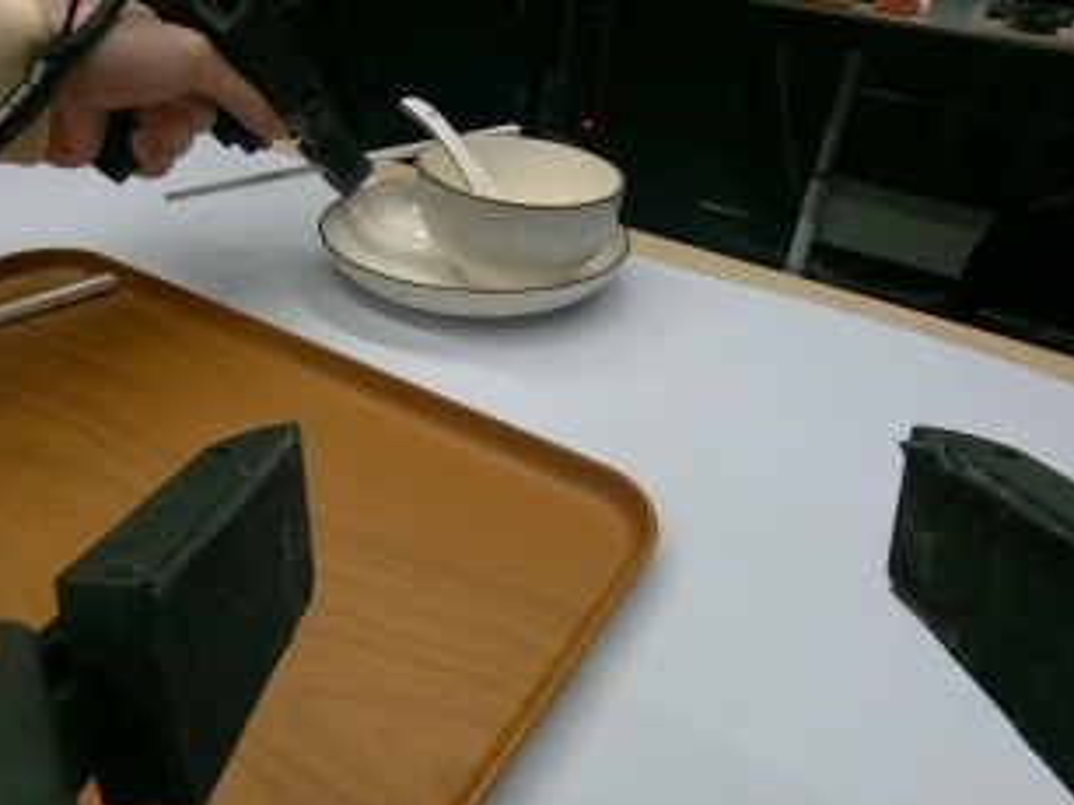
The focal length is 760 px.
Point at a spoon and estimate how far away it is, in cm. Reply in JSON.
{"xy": [411, 103], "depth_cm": 44.4}
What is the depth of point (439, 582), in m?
0.254
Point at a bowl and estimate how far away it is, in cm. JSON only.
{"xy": [519, 236], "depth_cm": 38.0}
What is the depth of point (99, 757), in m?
0.067
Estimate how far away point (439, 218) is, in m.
0.391
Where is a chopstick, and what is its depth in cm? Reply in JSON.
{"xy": [99, 285], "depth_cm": 39.8}
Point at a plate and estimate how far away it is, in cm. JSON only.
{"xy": [372, 225], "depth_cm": 47.9}
